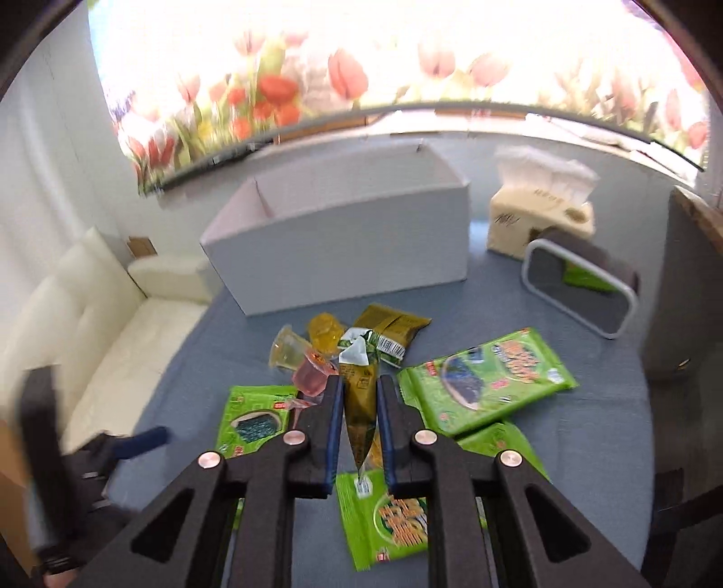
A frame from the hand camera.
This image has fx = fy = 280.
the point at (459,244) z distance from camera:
10.8 inches
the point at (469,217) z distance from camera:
9.8 inches
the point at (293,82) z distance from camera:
13.6 inches
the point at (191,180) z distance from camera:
24.1 inches
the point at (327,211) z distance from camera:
9.7 inches
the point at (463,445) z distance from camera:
6.9 inches
